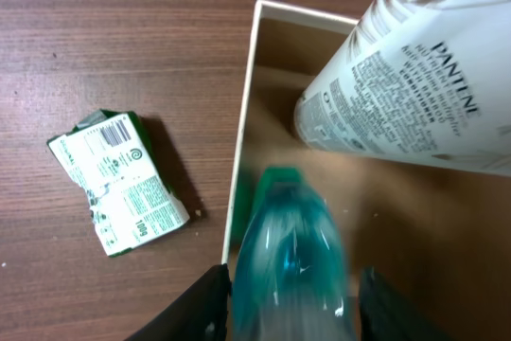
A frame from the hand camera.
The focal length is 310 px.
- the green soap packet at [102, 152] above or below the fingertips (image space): above
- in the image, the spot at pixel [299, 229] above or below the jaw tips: above
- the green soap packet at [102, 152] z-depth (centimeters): 20
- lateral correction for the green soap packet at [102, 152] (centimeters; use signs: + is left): +12
